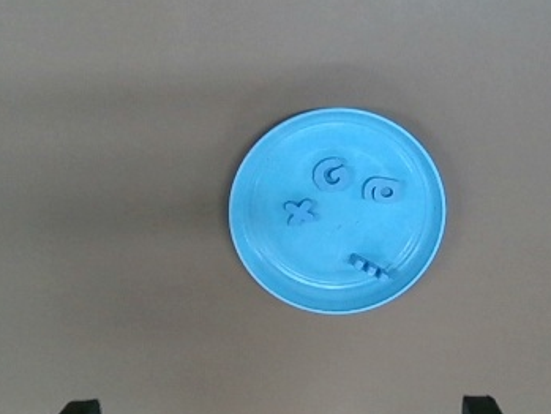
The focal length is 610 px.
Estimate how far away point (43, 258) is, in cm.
59.0
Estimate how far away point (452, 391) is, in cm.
63.6
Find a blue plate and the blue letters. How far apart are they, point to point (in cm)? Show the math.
Blue plate: at (341, 264), depth: about 59.0 cm
Blue letters: at (330, 174), depth: about 56.3 cm
Offset in the image plane: about 8.7 cm
Depth offset = 59.0 - 56.3 = 2.7 cm
Total distance = sqrt(offset in the image plane^2 + depth offset^2) = sqrt(8.7^2 + 2.7^2) = 9.1 cm
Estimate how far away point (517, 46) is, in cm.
54.2
